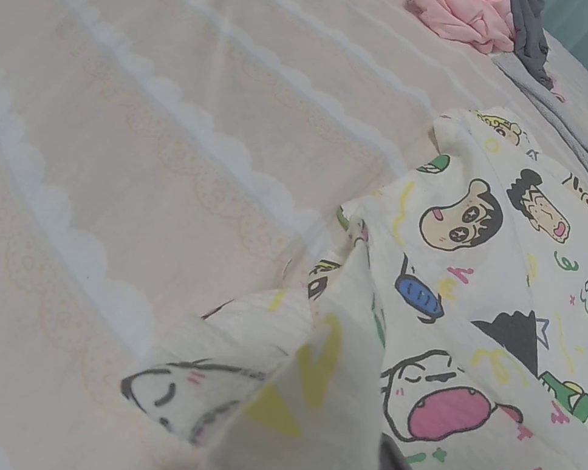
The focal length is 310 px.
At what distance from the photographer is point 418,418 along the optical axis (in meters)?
0.089

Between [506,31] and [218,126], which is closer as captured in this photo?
[218,126]

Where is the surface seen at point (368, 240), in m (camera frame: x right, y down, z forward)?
(0.030, 0.002, 0.127)

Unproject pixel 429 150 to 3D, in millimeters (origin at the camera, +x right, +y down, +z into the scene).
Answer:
(87, -58, 194)

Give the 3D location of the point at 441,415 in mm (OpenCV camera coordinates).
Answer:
(50, 63, 90)

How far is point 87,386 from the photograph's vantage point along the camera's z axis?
9.5cm

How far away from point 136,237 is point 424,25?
39.0 cm

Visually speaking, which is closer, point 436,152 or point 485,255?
point 485,255

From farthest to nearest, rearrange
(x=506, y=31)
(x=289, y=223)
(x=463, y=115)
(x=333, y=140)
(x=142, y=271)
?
(x=506, y=31) → (x=463, y=115) → (x=333, y=140) → (x=289, y=223) → (x=142, y=271)

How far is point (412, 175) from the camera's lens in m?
0.170

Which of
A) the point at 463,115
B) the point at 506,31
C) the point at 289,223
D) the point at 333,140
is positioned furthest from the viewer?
the point at 506,31

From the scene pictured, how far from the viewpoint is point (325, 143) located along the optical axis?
6.84 inches

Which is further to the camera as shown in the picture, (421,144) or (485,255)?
(421,144)

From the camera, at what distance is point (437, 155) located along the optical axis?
0.193 metres

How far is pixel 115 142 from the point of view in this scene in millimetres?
144

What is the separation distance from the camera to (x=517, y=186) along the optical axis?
0.201m

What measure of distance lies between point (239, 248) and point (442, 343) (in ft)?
0.291

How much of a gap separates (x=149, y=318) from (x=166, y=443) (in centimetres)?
4.4

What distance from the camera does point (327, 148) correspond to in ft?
0.564

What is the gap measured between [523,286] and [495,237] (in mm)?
29

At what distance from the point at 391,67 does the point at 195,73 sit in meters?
0.155

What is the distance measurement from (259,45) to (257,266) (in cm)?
16.7

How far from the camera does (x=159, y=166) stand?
0.143 meters
